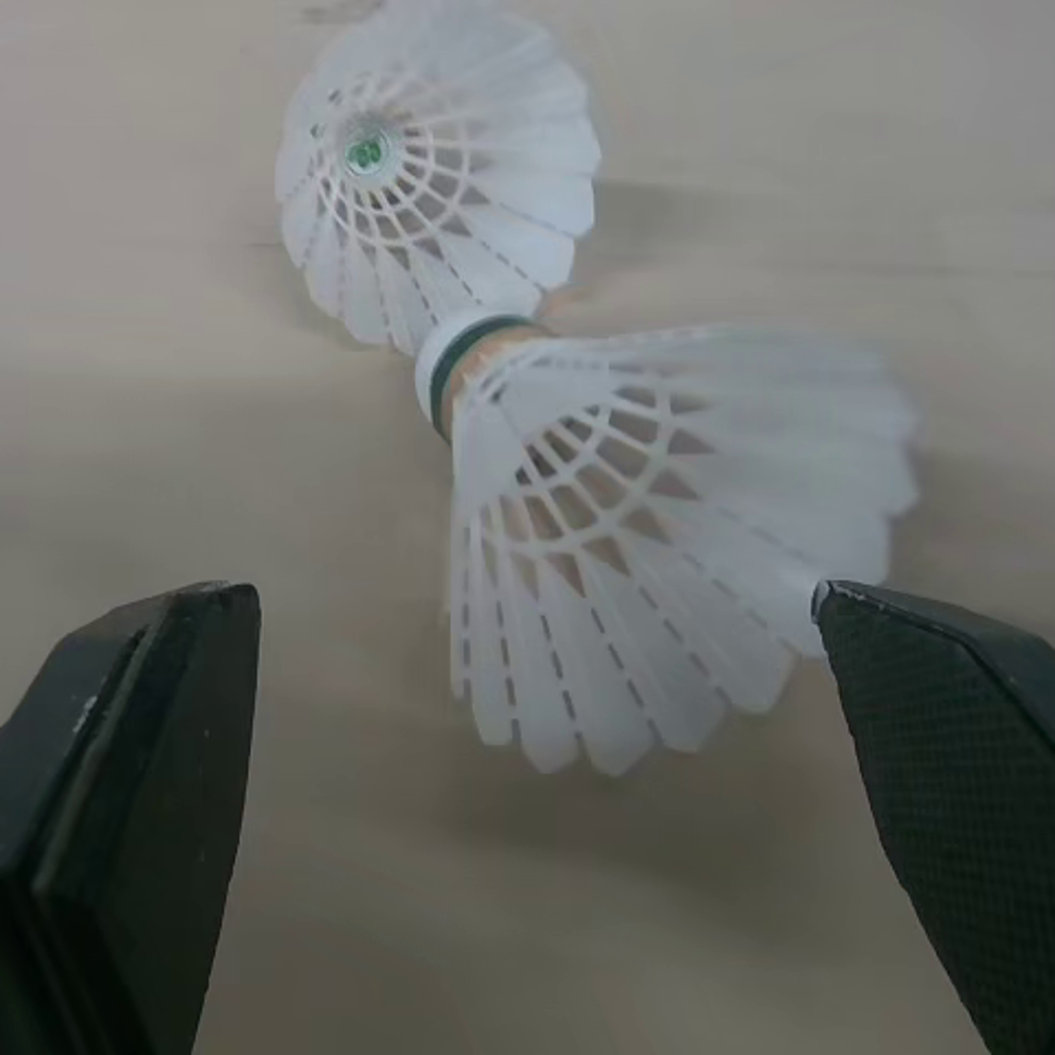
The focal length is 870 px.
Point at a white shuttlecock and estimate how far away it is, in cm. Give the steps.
Pixel: (438, 154)
Edge pixels: (278, 176), (592, 176)
Size in the image = 592 - 278 = 314 px
True size: about 6.3 cm
Distance from the camera = focal length * true size / size in the image = 870 * 6.3 / 314 = 17.5 cm
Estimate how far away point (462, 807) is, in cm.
10.3
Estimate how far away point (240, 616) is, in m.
0.093
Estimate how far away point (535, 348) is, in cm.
13.1
